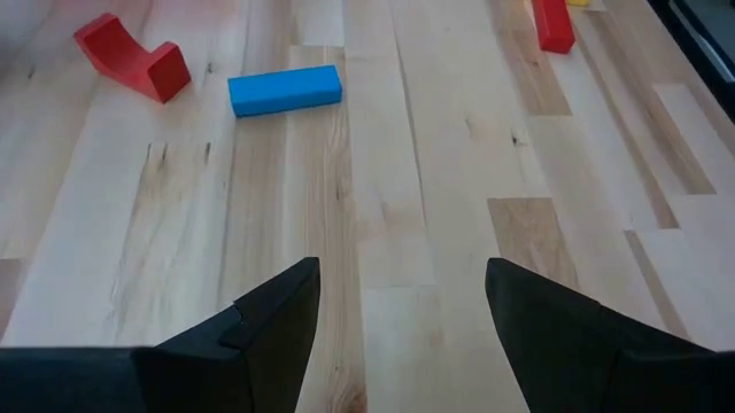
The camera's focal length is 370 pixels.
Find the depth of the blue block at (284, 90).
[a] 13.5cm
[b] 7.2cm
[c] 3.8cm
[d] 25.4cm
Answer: d
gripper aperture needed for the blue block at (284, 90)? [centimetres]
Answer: 2.8cm
